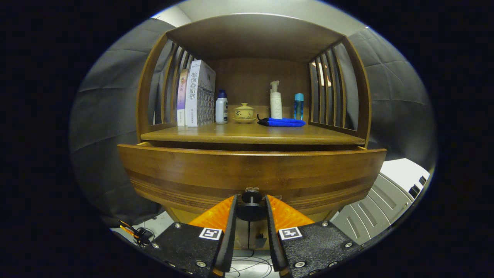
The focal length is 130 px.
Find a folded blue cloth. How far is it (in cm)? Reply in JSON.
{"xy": [282, 122], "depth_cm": 37.8}
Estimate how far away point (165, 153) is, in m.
0.154
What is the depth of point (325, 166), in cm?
15.0
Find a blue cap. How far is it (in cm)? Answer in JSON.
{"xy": [222, 94], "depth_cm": 39.3}
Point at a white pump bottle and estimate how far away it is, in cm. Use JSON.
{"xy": [275, 101], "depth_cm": 44.0}
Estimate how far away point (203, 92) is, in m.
0.355
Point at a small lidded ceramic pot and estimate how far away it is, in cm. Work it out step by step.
Position in the image: (244, 112)
Edge pixels: (234, 113), (254, 113)
Size in the image = 254 - 234 = 20 px
True size ≈ 6.8 cm
Distance from the camera = focal length * true size / size in the image = 130 * 6.8 / 20 = 44.2 cm
